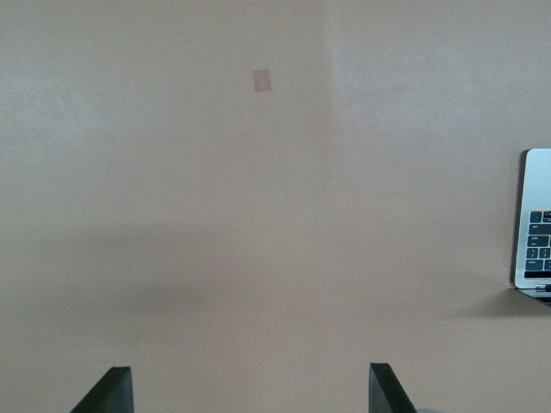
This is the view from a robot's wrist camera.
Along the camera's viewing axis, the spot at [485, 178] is fifty-nine centimetres out.
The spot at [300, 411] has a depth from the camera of sixty-four centimetres.
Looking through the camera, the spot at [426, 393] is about sixty-three centimetres away.
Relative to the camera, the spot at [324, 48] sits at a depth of fifty-seven centimetres.
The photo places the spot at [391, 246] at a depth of sixty centimetres.
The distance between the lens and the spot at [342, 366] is sixty-three centimetres.
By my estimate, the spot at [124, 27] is fifty-seven centimetres from the camera.
